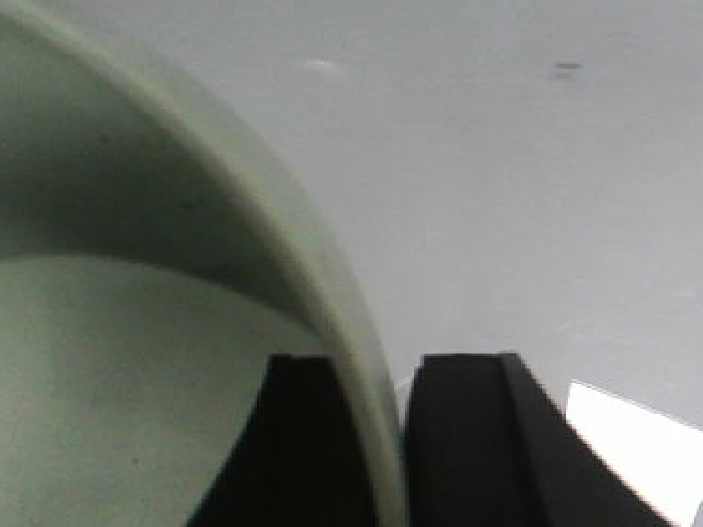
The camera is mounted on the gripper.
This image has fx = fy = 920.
Compute the depth difference, the spot at pixel (51, 524) minus the spot at pixel (477, 509). Use millimetres. 80
Compute the depth difference, the spot at pixel (690, 417) minus the spot at pixel (345, 503). Use millimetres. 132
Compute the depth difference, the spot at pixel (205, 484) minus the spot at pixel (306, 460). Use millimetres. 72
Camera-to-spot at pixel (572, 248) range in millimetres? 218
Next, the distance between the spot at pixel (51, 524) and the spot at pixel (205, 484). Use millimetres. 28
Compute the norm of the vector from the spot at pixel (572, 248) to the spot at pixel (345, 503). Use millimetres. 142
